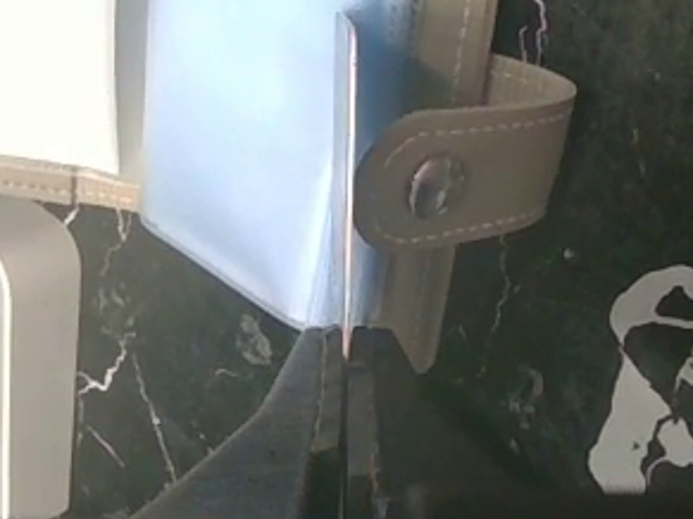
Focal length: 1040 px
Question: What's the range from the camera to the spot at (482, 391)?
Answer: Along the camera's viewing axis, the spot at (482, 391) is 19.5 cm out.

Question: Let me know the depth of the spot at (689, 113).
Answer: The estimated depth of the spot at (689, 113) from the camera is 15.1 cm.

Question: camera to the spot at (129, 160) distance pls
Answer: Along the camera's viewing axis, the spot at (129, 160) is 22.1 cm out.

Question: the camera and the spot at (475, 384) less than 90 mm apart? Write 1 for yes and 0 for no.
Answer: 0

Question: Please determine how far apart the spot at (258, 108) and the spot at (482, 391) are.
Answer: The estimated distance from the spot at (482, 391) to the spot at (258, 108) is 6.7 cm.

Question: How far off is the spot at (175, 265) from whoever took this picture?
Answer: Along the camera's viewing axis, the spot at (175, 265) is 24.6 cm out.

